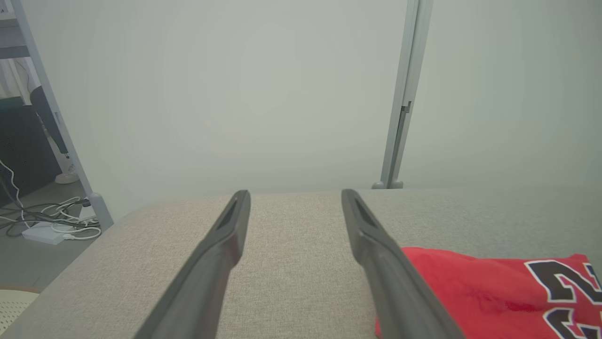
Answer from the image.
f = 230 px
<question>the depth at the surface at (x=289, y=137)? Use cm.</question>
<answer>Around 71.6 cm.</answer>
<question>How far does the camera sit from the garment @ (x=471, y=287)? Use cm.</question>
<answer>Around 20.8 cm.</answer>
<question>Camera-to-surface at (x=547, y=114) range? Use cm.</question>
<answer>Around 72.8 cm.</answer>
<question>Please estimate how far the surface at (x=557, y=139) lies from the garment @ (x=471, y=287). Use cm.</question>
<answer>Around 96.6 cm.</answer>
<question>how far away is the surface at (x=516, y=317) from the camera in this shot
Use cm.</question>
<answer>Around 19.8 cm.</answer>
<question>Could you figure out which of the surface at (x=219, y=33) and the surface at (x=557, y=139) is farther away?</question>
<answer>The surface at (x=557, y=139).</answer>
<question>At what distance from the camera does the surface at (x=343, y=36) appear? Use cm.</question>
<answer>Around 61.0 cm.</answer>
